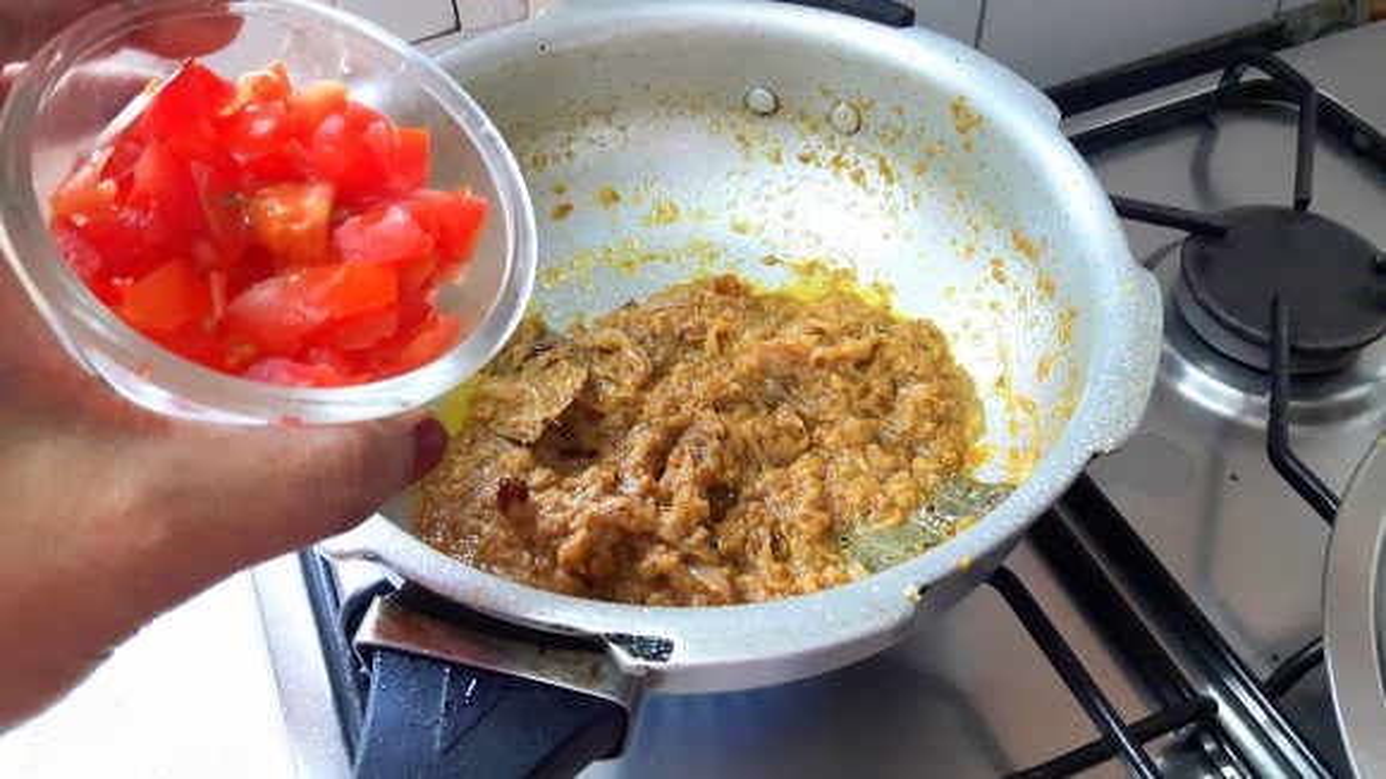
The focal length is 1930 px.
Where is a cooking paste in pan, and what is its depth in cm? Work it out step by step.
Position in the image: (698, 445)
Endpoints: (421, 498), (976, 397)
Span in the image = √((976 - 421)² + (498 - 397)²) = 564 px
Real span ≈ 15.5 cm
Distance from the camera = focal length · real span / span in the image = 1930 · 15.5 / 564 = 53.0 cm
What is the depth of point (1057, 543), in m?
0.51
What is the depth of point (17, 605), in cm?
36.3
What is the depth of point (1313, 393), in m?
0.54
